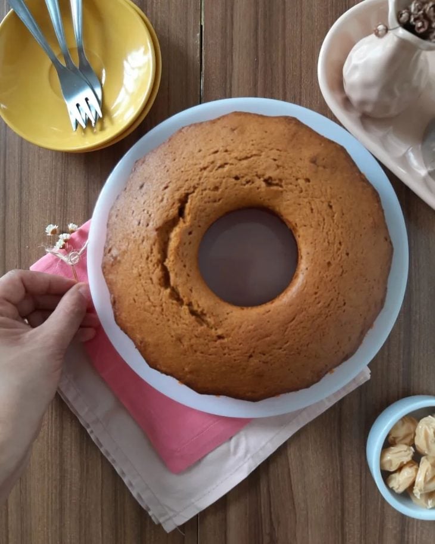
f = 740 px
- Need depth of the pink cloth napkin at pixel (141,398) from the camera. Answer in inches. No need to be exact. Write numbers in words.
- Twenty-six inches.
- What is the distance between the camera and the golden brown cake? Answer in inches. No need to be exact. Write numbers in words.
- Twenty-three inches.
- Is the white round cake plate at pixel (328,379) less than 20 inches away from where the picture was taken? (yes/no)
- No.
